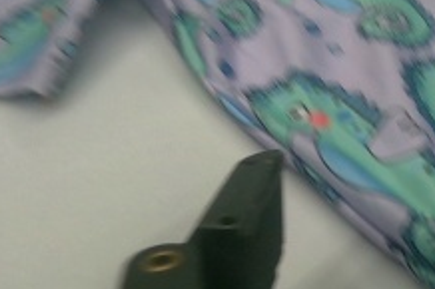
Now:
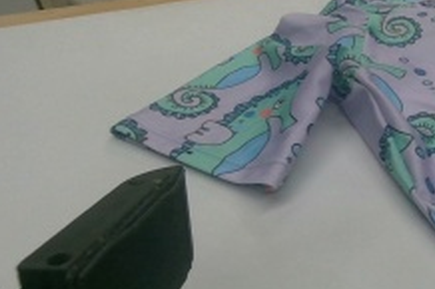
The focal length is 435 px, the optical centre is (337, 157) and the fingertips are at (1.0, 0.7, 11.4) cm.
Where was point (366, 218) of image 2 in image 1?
[154, 111]
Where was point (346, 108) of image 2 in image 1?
out of view
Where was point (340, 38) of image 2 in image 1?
out of view
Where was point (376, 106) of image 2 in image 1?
out of view
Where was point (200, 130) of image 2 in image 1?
out of view
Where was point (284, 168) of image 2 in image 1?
[53, 70]
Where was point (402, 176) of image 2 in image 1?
[193, 64]
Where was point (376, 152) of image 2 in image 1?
[173, 42]
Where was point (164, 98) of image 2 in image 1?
out of view
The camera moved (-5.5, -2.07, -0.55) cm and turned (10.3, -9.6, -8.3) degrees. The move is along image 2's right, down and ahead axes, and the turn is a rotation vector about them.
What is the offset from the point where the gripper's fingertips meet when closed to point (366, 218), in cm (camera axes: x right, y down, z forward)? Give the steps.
Match in image 1: (154, 111)
Lens distortion: small
Corrected for the turn = (154, 111) rotated by (-10.3, 9.6, 8.3) degrees = (238, 170)
Disparity in x = 238 − 366 = -128 px
Pixels from centre = 238 − 337 = -99 px
Depth = (focal length × move right − pixels from centre × move ahead) ÷ disparity = (435 × (-5.5) − (-99) × (-0.55)) ÷ (-128) = (-2392.5 − 54.45) ÷ (-128) = -2446.95 ÷ (-128) = 19.1 cm
Right of the camera = (x − centre x) × depth ÷ focal length = (366 − 337) × 19.1 ÷ 435 = 1.3 cm
Down from the camera = (y − centre y) × depth ÷ focal length = (218 − 157) × 19.1 ÷ 435 = 2.7 cm
From the fingertips = (right, down, depth) − fingertips = (1.3, 2.7, 19.1) − (1.0, 0.7, 11.4) = (0.3, 2.0, 7.7) cm
Between the fingers? no
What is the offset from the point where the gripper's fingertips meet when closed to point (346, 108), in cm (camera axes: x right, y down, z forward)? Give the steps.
Match in image 1: out of view, so can't triangulate
Estimated depth ≈ 24.5 cm
Right of the camera = (x − centre x) × depth ÷ focal length = (346 − 337) × 24.5 ÷ 435 = 0.5 cm
Down from the camera = (y − centre y) × depth ÷ focal length = (108 − 157) × 24.5 ÷ 435 = -2.8 cm
From the fingertips = (right, down, depth) − fingertips = (0.5, -2.8, 24.5) − (1.0, 0.7, 11.4) = (-0.5, -3.5, 13.1) cm
Between the fingers? no
